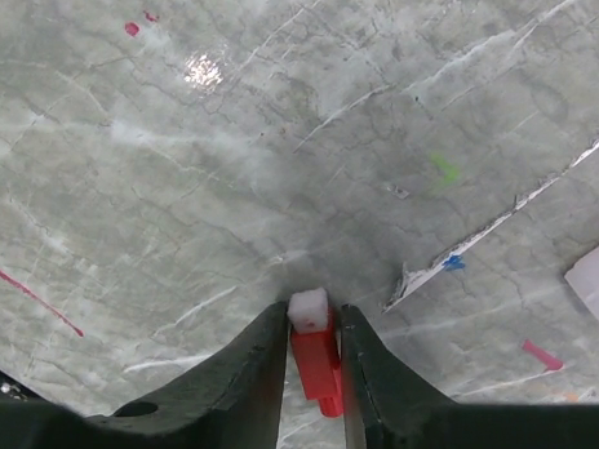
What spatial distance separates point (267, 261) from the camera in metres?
0.143

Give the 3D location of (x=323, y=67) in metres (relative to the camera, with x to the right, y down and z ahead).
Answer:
(0.006, -0.037, 0.122)

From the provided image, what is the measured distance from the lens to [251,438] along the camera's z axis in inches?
3.94

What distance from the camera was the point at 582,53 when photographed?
116 millimetres

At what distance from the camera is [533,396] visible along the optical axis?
15.7 centimetres

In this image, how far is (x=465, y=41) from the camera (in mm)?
117

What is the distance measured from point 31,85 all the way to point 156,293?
6.2 cm

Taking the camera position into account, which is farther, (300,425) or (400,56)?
(300,425)

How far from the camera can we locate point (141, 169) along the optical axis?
0.443 feet

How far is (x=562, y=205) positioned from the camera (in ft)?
0.431

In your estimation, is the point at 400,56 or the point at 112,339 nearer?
the point at 400,56

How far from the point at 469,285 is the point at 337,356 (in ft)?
0.141

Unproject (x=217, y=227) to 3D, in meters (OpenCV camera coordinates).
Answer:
(-0.022, 0.001, 0.140)

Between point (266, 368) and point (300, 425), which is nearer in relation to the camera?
point (266, 368)

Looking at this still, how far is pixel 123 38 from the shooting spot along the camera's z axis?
122 millimetres

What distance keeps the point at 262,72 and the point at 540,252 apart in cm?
8.8

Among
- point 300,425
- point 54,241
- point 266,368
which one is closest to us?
point 266,368

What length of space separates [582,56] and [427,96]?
0.121ft

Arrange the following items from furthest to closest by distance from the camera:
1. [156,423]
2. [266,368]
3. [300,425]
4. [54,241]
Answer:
[300,425], [54,241], [266,368], [156,423]

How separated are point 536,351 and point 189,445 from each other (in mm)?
126

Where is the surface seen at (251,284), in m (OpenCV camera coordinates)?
(-0.014, 0.017, 0.147)

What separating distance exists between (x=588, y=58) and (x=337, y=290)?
86mm

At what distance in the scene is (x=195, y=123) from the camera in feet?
0.424
